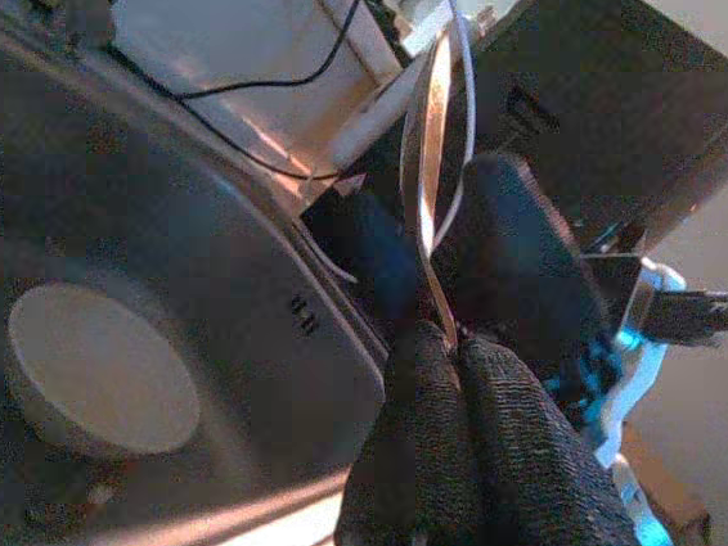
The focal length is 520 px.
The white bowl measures 152 millimetres across.
